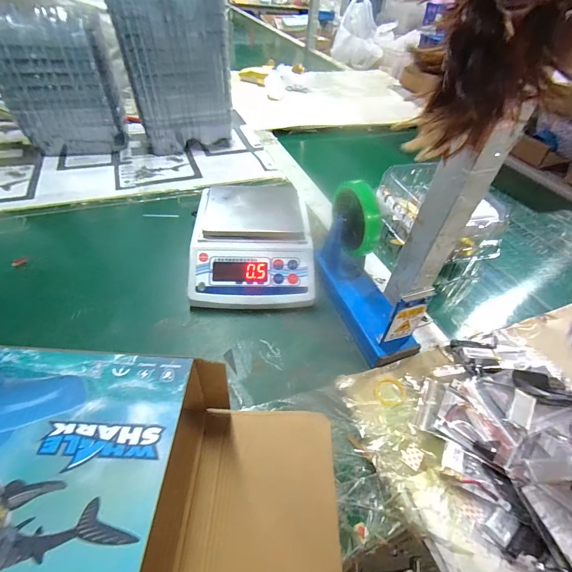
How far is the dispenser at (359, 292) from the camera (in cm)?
38.8
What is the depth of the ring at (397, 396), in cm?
35.3
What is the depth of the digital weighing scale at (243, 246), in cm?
47.6
